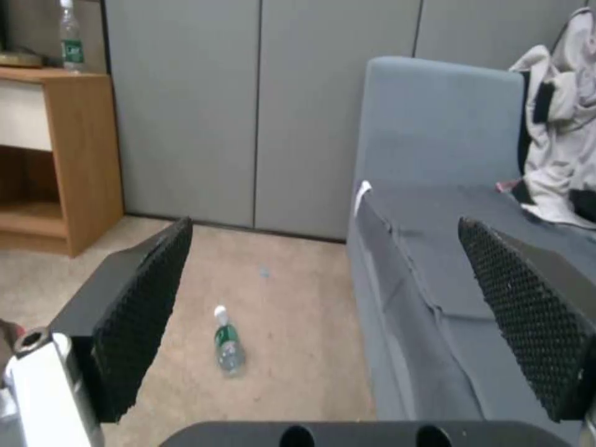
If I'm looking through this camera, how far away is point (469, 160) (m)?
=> Close to 0.983 meters.
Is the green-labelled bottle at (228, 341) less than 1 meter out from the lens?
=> Yes
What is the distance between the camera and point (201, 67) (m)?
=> It's about 1.145 meters away.
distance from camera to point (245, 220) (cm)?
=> Point (245, 220) sits about 132.7 centimeters away.
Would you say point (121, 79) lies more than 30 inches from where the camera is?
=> Yes
